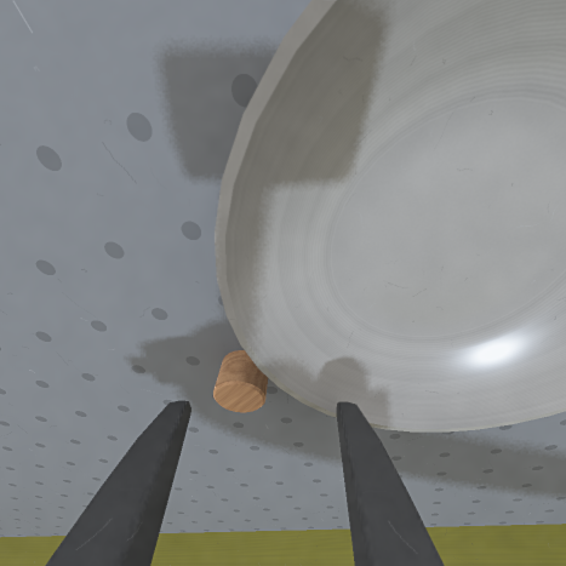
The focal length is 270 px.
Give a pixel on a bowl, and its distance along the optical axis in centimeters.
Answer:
(438, 193), 9.1 centimeters

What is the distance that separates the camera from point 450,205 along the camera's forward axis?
0.09 m

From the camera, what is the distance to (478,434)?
0.18 m

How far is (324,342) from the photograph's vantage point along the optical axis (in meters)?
0.12

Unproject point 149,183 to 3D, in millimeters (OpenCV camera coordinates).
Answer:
(-48, -36, 100)

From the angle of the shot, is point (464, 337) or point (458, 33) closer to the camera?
point (458, 33)

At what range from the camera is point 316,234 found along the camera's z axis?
99 millimetres

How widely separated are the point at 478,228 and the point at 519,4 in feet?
0.19

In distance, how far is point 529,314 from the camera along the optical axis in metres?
0.12

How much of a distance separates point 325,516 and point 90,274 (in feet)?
1.17

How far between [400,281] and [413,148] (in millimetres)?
50

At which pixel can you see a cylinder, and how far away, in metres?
(240, 383), 0.128 metres

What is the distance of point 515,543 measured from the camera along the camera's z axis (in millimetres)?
355

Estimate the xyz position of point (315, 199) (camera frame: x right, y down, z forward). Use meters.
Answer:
(0.011, -0.028, 0.090)

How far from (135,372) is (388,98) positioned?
0.18 meters

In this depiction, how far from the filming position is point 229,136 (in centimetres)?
9.0

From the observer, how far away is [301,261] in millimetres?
102

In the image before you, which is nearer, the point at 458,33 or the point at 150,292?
the point at 458,33
